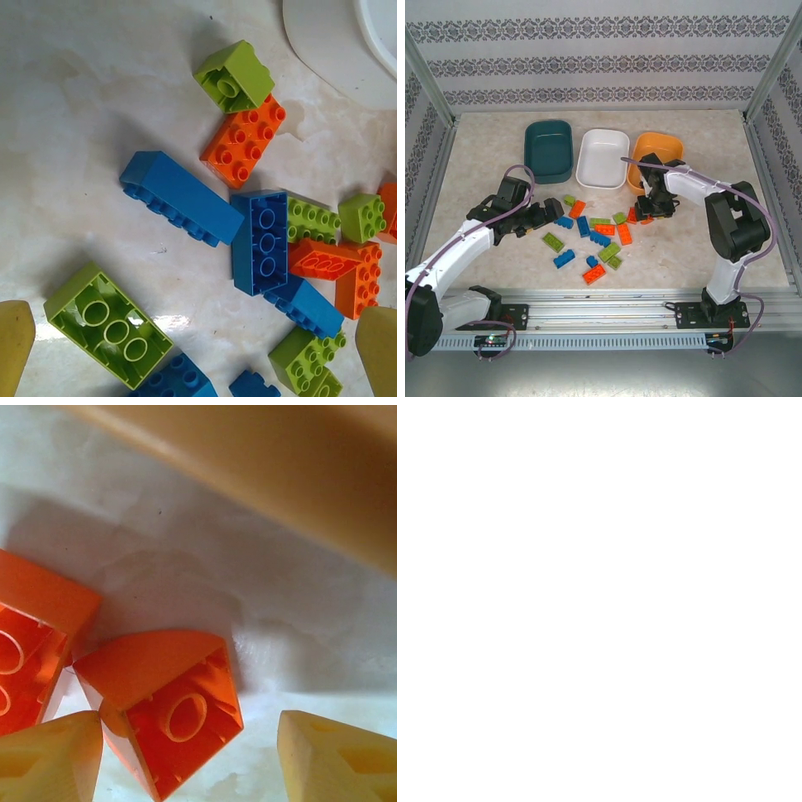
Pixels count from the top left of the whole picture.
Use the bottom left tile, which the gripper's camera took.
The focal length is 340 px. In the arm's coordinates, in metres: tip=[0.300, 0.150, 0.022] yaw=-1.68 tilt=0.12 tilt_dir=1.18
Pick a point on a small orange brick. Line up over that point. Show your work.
Small orange brick: at (162, 691)
Where the gripper would land: (190, 727)
Error right in the image ≈ -0.006 m
Error up in the image ≈ 0.016 m
Image right, in the arm's axes = (cos(yaw), sin(yaw)) = (cos(-1.68), sin(-1.68)) = (-0.109, -0.994)
Image up, in the arm's axes = (-sin(yaw), cos(yaw)) = (0.994, -0.109)
Move = error right × image right + error up × image up = -0.006 × (-0.109, -0.994) + 0.016 × (0.994, -0.109) = (0.017, 0.004) m
Goal = tip + move = (0.300, 0.150) + (0.017, 0.004) = (0.317, 0.154) m
Length of the move = √(0.017² + 0.004²) = 0.017 m
Lined up to begin with (within 0.02 m)? 0.017 < 0.02, so yes
